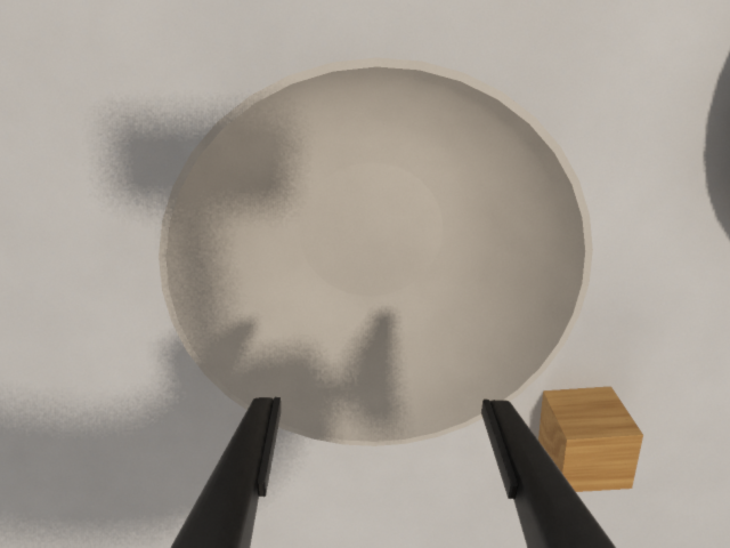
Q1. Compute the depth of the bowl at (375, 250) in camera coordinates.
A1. around 29cm

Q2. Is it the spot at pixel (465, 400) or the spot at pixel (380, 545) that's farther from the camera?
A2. the spot at pixel (380, 545)

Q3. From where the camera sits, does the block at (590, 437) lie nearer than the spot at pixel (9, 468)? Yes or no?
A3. yes

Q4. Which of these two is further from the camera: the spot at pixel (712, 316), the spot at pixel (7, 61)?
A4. the spot at pixel (712, 316)

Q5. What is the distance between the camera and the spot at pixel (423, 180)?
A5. around 27cm

